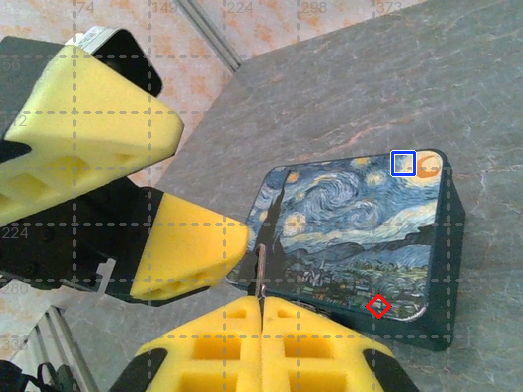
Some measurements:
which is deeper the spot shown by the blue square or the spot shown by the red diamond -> The spot shown by the blue square.
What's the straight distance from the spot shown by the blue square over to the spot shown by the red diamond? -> Roughly 11.0 centimetres.
